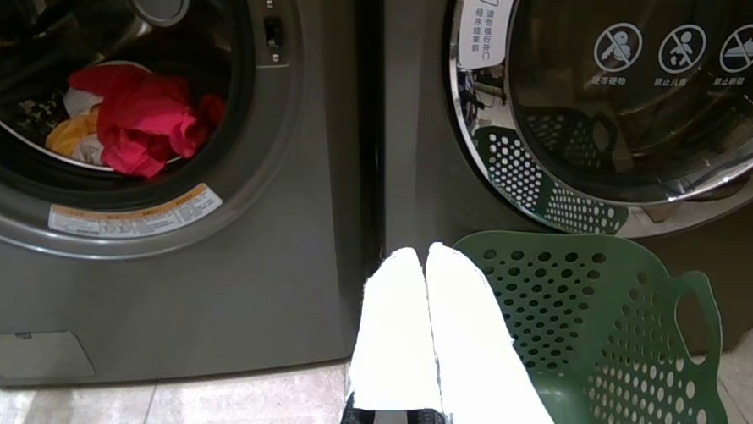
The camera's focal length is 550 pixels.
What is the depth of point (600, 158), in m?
0.706
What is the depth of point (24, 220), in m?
0.730
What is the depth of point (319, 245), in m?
0.809
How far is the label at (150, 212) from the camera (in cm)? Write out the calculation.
Real span ≈ 23.2 cm
Endpoints: (50, 227), (222, 203)
Apparent span = √((222 - 50)² + (227 - 203)²) = 174 px
Distance = focal length × real span / apparent span = 550 × 23.2 / 174 = 73.3 cm
